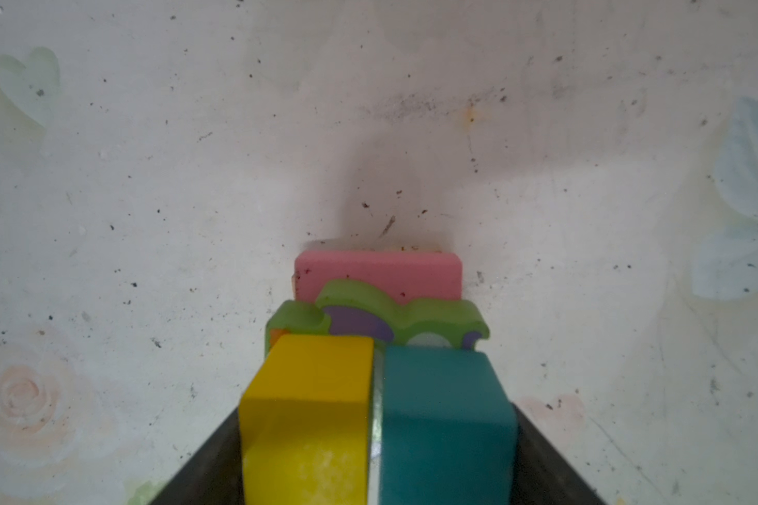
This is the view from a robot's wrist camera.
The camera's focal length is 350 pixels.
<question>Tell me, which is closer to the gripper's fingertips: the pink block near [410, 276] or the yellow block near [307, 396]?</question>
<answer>The yellow block.</answer>
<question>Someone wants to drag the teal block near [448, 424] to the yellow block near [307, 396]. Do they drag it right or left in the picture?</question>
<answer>Left.</answer>
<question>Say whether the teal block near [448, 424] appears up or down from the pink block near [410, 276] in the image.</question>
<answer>Down.</answer>
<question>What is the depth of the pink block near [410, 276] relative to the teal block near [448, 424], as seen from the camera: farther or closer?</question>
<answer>Farther.</answer>
